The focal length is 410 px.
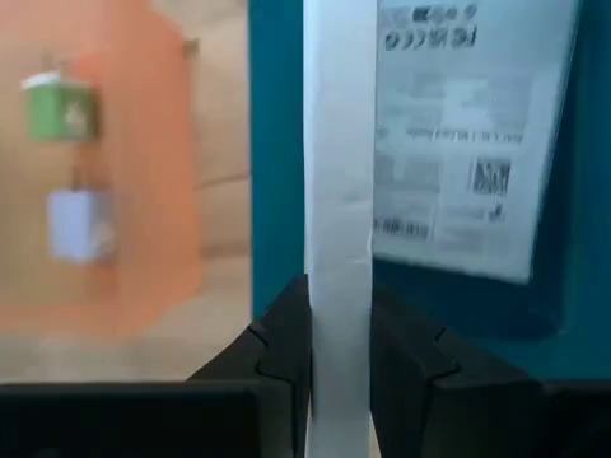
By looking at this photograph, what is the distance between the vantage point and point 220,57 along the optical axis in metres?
0.24

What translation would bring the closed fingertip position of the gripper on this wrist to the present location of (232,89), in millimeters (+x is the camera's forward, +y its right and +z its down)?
(128, -51, -99)

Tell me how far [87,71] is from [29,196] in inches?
4.42

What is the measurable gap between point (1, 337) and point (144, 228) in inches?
8.04

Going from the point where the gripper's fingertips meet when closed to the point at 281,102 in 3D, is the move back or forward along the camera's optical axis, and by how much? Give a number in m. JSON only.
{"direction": "forward", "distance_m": 0.055}

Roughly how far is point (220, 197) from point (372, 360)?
0.587ft

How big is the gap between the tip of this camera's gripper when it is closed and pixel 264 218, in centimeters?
6.7

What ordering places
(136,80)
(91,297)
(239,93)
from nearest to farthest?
(239,93)
(136,80)
(91,297)

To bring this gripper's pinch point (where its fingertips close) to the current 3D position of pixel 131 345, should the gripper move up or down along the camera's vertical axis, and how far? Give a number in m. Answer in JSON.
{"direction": "down", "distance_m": 0.064}

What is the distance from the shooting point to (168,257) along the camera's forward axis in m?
0.27

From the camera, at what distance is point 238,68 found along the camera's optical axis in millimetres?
235

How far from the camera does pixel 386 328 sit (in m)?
0.08

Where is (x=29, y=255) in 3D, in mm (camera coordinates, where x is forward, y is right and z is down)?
(328, -221, 21)

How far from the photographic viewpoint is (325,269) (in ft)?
0.27

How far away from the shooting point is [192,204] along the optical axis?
258 millimetres

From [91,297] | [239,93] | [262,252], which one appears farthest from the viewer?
[91,297]

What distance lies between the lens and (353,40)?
7.4 centimetres

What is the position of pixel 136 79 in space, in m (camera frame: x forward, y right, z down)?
(0.266, -0.109, -0.097)

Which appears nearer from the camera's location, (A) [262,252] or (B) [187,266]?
(A) [262,252]

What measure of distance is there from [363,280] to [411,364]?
2.0 centimetres

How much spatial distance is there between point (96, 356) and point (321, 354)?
0.29 m

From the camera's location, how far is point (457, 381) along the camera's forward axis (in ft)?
0.19

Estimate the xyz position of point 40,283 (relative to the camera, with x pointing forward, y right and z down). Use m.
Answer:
(0.327, -0.213, 0.043)

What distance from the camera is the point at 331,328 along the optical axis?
0.273 feet

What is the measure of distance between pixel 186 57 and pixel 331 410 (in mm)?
230

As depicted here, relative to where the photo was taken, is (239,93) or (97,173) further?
(97,173)

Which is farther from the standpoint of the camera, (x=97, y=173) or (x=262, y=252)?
(x=97, y=173)
